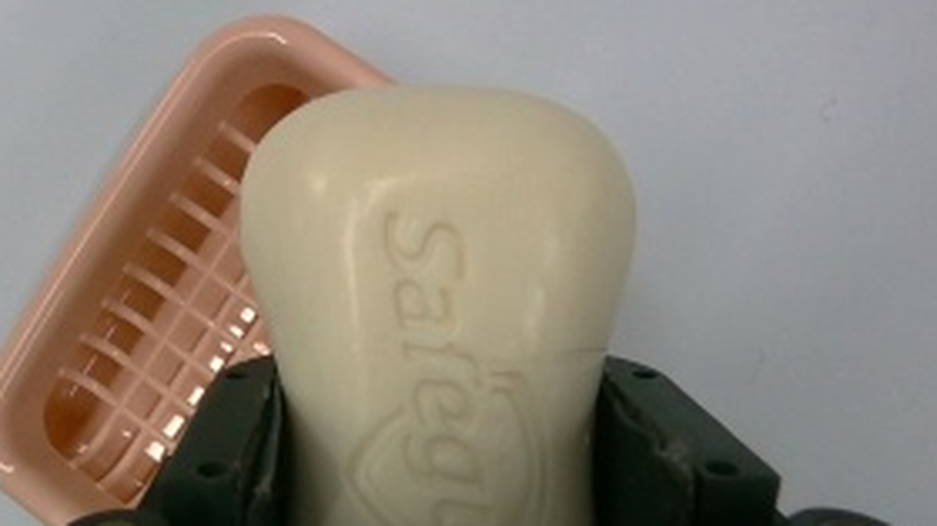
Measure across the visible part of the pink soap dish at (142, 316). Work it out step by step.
Physical size ≈ 12.3 cm
Edge pixels: (33, 510), (327, 39)
Apparent size = √((327 - 33)² + (510 - 39)²) = 555 px
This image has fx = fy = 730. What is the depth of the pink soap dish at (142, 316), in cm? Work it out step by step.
Distance = focal length · physical size / apparent size = 730 · 12.3 / 555 = 16.2 cm
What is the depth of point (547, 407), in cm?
8.2
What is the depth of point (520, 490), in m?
0.082
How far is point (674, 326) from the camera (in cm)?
17.2
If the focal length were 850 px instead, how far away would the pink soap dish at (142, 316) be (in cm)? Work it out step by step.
Distance = focal length · physical size / apparent size = 850 · 12.3 / 555 = 18.8 cm
